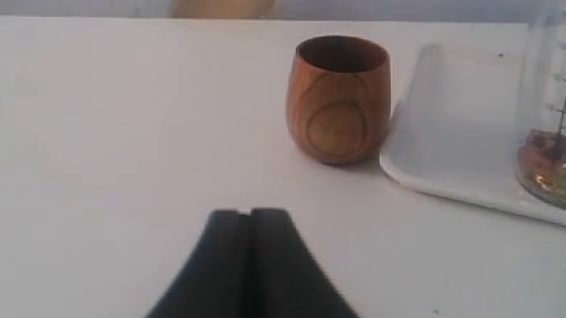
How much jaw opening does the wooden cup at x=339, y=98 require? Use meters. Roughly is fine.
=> 0.06 meters
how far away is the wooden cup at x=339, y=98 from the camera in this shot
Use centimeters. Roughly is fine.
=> 40 centimeters
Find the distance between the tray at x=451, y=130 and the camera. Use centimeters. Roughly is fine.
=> 46 centimeters
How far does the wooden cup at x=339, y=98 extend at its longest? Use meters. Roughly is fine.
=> 0.09 meters
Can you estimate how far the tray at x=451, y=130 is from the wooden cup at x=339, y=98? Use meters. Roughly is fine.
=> 0.11 meters
